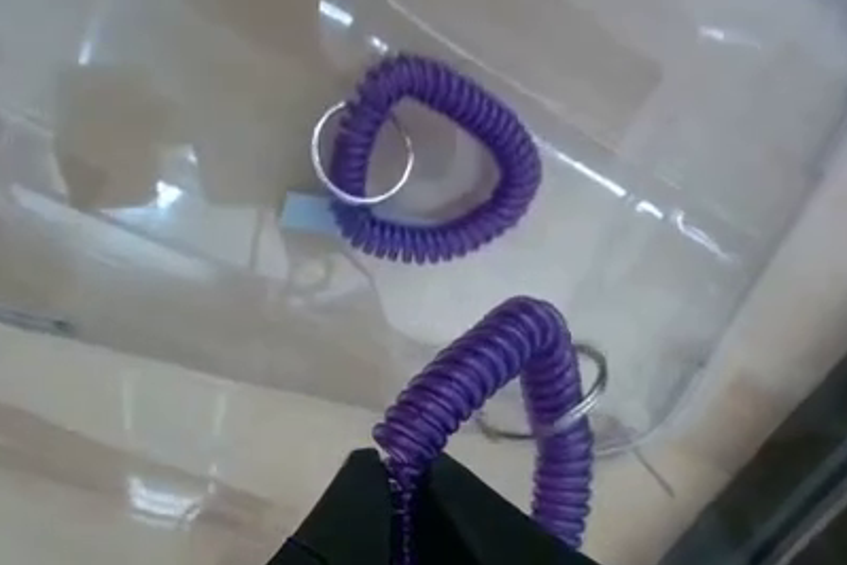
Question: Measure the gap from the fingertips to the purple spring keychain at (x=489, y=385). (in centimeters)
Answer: About 2.0 cm.

